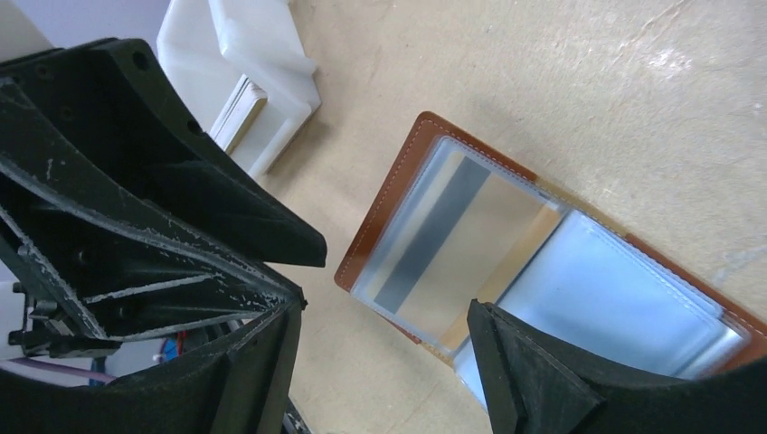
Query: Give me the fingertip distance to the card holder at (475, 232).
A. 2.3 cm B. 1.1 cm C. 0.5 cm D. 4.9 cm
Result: D
